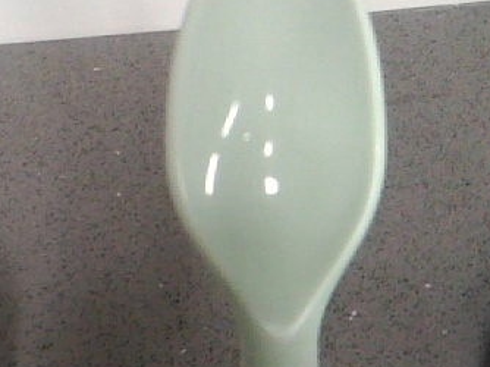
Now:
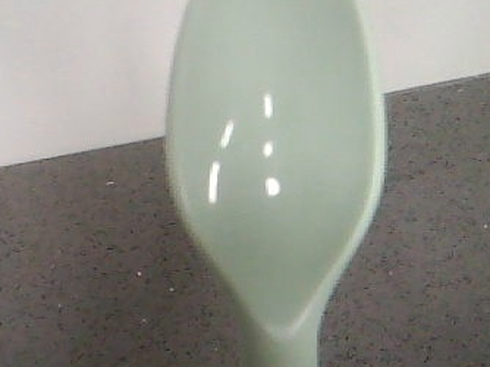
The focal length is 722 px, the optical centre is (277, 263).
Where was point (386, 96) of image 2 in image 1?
[368, 15]
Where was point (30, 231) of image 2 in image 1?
[16, 105]
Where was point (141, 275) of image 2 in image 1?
[119, 154]
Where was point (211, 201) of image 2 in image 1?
moved
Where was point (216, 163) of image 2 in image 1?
moved
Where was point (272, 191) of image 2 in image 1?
moved
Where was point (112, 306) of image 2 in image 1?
[89, 178]
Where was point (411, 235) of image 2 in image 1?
hidden
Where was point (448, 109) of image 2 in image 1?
[425, 32]
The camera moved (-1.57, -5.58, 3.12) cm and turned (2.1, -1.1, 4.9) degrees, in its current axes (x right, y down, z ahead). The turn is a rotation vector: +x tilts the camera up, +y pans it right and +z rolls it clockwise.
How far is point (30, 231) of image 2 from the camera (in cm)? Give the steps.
Same point in image 1: (16, 105)
Lens distortion: small
With the camera's turn undone = (16, 105) rotated by (-2.1, 1.1, -4.9) degrees = (22, 155)
Parallax in y = 155 - 231 = -76 px
Pixels from centre = 155 - 263 = -108 px
Depth = (focal length × move down - pixels from centre × move ahead) / parallax = (722 × (-5.58) - (-108) × 3.12) / (-76) = (-4028.76 - (-336.96)) / (-76) = -3691.8 / (-76) = 48.6 cm
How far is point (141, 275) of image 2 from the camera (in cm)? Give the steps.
Same point in image 1: (119, 154)
Lens distortion: small
With the camera's turn undone = (119, 154) rotated by (-2.1, 1.1, -4.9) degrees = (127, 194)
Parallax in y = 194 - 275 = -81 px
Pixels from centre = 194 - 263 = -69 px
Depth = (focal length × move down - pixels from centre × move ahead) / parallax = (722 × (-5.58) - (-69) × 3.12) / (-81) = (-4028.76 - (-215.28)) / (-81) = -3813.48 / (-81) = 47.1 cm
